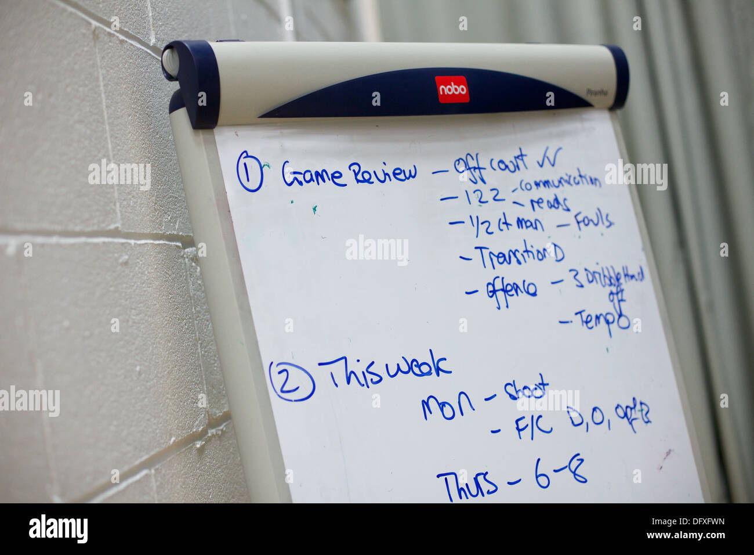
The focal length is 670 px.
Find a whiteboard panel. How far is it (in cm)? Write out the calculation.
Position in the image: (455, 310)
Edges: (218, 148), (700, 492)
Size in pixels = sqrt((700 - 218)^2 + (492 - 148)^2) = 592 px
Actual size: about 85.0 cm
Depth = focal length * actual size / size in pixels = 670 * 85.0 / 592 = 96.2 cm
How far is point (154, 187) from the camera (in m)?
0.937
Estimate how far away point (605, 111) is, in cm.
119.9
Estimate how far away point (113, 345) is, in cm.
82.3
